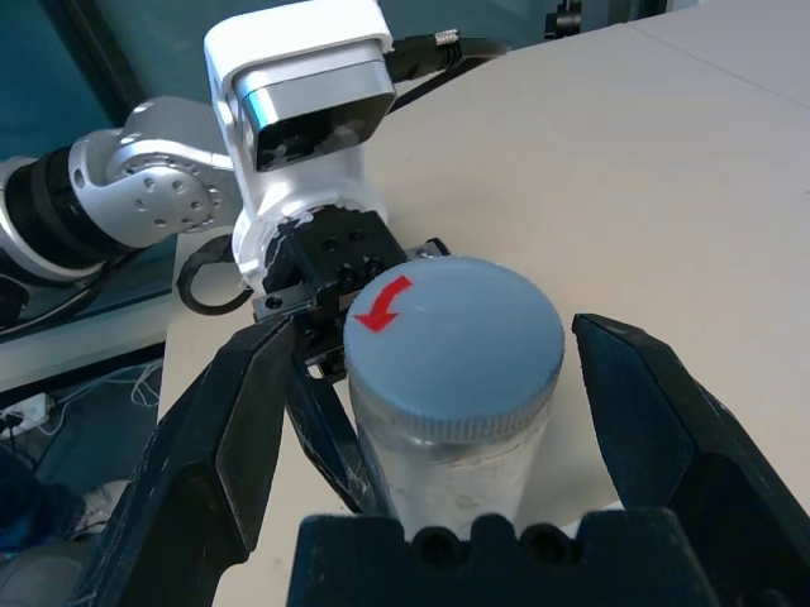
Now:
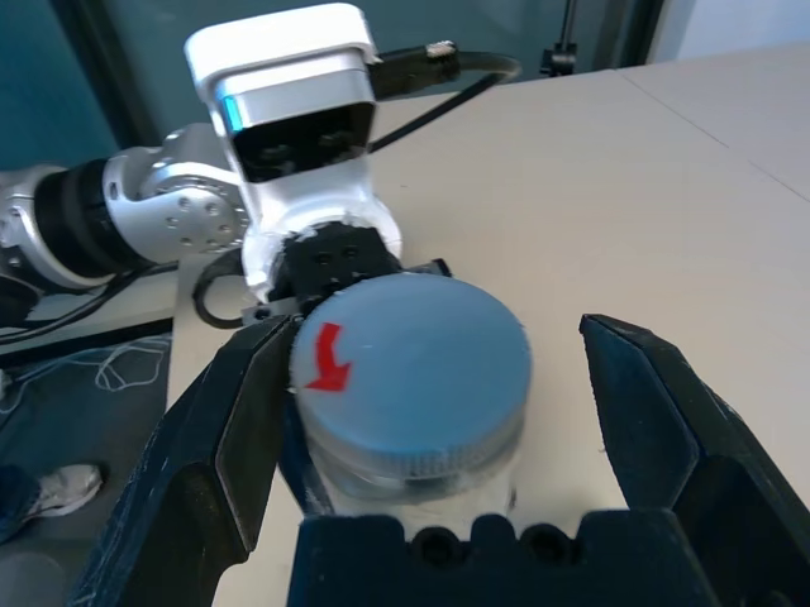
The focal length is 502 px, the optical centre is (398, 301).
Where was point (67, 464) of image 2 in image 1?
[110, 481]
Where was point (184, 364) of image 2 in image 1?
[180, 363]
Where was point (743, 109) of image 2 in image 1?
[770, 45]
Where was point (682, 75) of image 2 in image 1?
[699, 20]
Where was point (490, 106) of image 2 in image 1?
[491, 76]
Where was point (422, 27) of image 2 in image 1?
[422, 13]
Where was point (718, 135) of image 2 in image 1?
[742, 75]
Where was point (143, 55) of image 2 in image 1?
[150, 73]
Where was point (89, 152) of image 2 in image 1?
hidden
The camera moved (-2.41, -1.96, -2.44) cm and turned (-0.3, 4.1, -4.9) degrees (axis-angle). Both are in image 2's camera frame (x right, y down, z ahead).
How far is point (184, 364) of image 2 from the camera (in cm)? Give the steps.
In image 1: (180, 363)
Lens distortion: small
Corrected for the turn = (180, 363) rotated by (0.3, -4.1, 4.9) degrees = (131, 341)
Shift in x = 131 - 184 = -53 px
Pixels from centre = 131 - 398 = -267 px
Depth = (focal length · move right - pixels from centre · move ahead) / shift = (502 · (-2.41) - (-267) · (-2.44)) / (-53) = (-1209.82 - 651.48) / (-53) = -1861.3 / (-53) = 35.1 cm
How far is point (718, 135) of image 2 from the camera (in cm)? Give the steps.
In image 1: (742, 75)
Lens distortion: small
Corrected for the turn = (742, 75) rotated by (0.3, -4.1, 4.9) degrees = (709, 110)
Shift in y = 110 - 135 = -25 px
Pixels from centre = 110 - 301 = -191 px
Depth = (focal length · move down - pixels from centre · move ahead) / shift = (502 · (-1.96) - (-191) · (-2.44)) / (-25) = (-983.92 - 466.04) / (-25) = -1449.96 / (-25) = 58.0 cm
